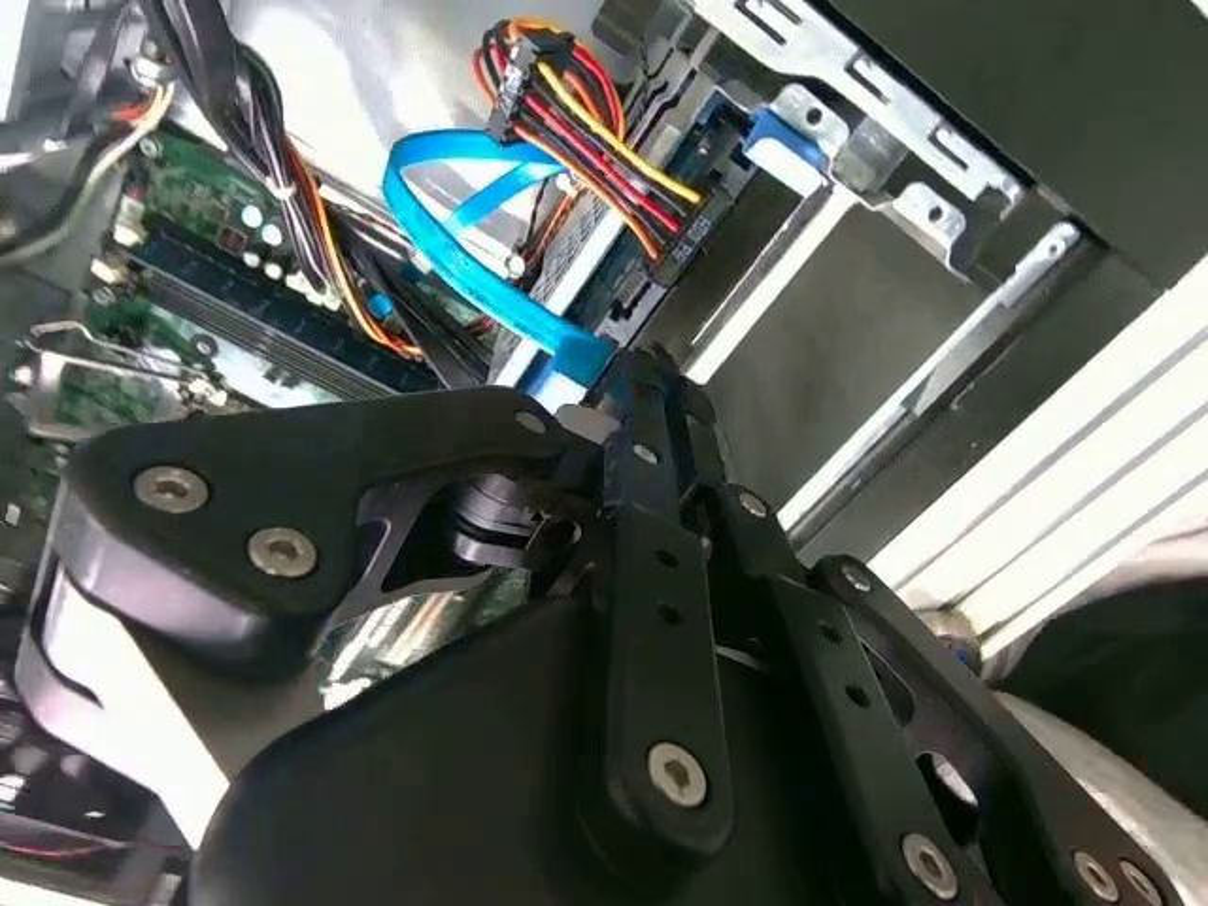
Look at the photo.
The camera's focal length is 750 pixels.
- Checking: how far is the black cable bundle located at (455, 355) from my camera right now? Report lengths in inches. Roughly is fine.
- 12 in
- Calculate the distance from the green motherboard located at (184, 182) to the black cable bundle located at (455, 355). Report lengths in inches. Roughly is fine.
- 5 in
